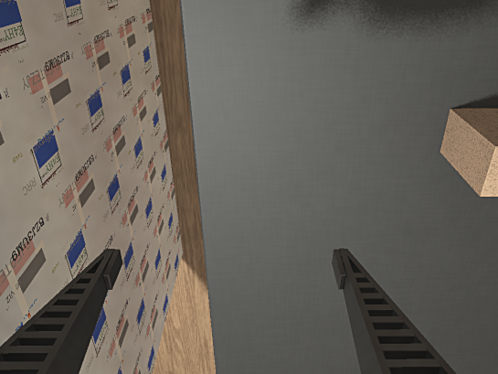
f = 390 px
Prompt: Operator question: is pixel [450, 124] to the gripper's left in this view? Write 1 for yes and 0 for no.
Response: 0

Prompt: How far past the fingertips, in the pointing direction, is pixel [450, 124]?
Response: It's 24.3 cm.

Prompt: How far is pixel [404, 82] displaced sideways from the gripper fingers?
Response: For pixel [404, 82]: 16.4 cm to the right.

